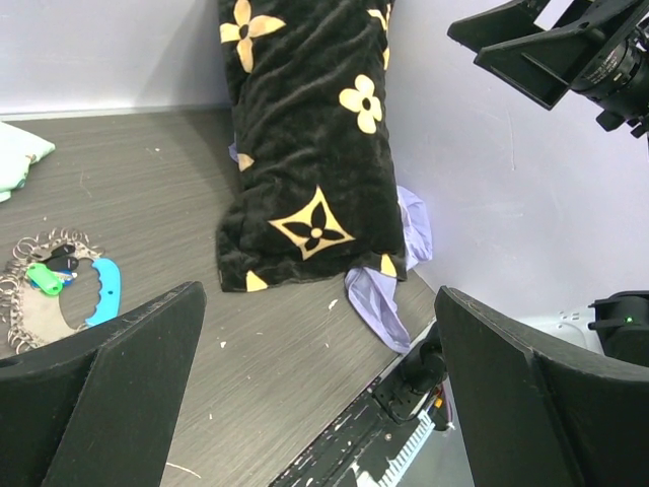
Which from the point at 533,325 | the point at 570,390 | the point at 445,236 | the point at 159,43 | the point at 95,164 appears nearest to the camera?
the point at 570,390

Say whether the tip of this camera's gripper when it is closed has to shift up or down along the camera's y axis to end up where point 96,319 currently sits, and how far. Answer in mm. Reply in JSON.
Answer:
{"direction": "down", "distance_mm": 82}

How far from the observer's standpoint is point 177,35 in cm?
78.2

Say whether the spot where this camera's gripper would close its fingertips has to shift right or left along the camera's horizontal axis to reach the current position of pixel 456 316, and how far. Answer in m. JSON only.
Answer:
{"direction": "right", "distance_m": 0.044}

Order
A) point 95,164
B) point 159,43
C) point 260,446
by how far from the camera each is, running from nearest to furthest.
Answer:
point 260,446 → point 95,164 → point 159,43

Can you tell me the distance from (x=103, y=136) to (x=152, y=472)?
0.775 metres

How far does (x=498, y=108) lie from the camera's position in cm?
79.5

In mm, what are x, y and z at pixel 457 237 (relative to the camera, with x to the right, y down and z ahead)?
(314, -17, 935)

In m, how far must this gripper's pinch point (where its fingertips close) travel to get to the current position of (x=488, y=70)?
0.295

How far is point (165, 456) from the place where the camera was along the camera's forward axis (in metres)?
0.112

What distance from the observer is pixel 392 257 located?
864 millimetres

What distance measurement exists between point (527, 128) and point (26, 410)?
877 millimetres

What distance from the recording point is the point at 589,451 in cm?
6.6

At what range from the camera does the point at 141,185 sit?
2.326 feet

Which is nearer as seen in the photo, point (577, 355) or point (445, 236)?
point (577, 355)

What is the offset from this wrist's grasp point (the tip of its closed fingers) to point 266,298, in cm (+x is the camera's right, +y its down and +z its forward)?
(-9.9, 7.6, 54.3)

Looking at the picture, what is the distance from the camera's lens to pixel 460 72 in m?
0.821

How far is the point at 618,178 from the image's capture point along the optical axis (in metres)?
0.704

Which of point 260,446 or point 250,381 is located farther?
point 250,381

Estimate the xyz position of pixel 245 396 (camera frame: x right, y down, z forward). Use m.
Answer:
(-0.113, 0.217, 0.568)

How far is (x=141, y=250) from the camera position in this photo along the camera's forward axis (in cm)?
62.9

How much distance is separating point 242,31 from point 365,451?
2.425 feet

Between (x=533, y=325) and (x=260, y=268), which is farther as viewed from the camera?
(x=260, y=268)

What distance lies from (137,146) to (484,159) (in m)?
0.706

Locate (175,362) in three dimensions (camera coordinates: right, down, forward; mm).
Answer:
(-45, 36, 120)

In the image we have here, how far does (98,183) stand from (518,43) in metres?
0.644

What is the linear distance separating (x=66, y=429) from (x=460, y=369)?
0.335 ft
